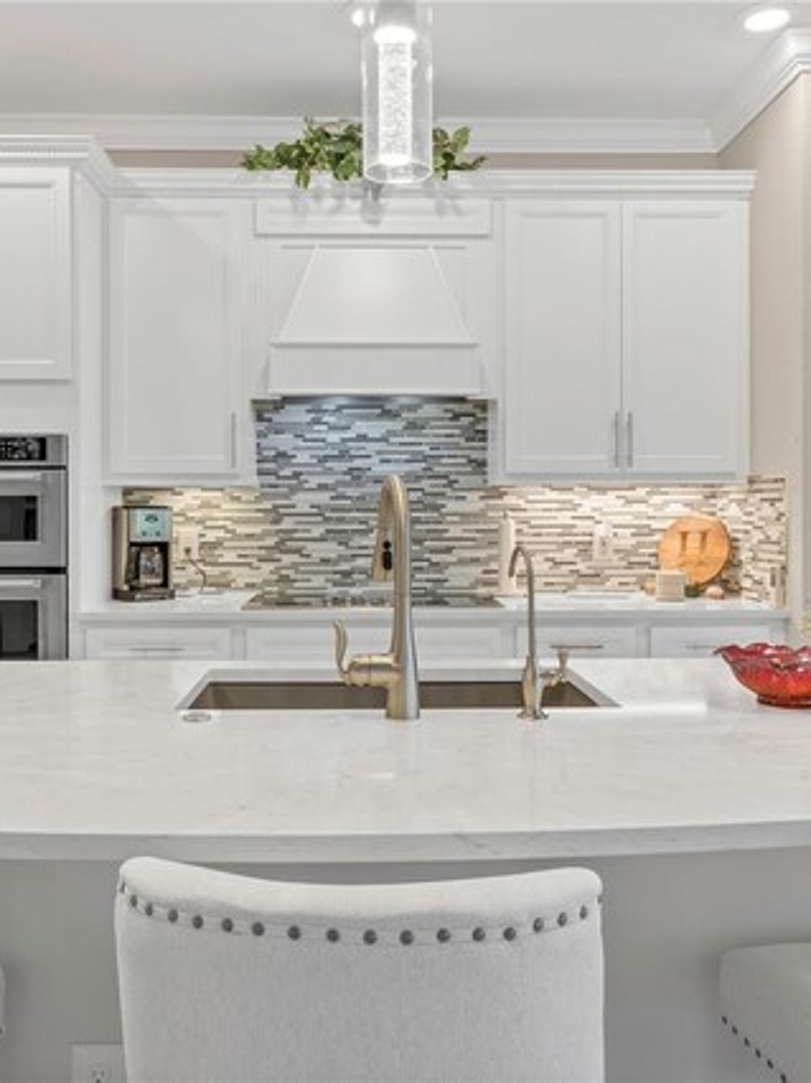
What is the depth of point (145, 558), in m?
4.000
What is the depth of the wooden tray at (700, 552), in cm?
415.2
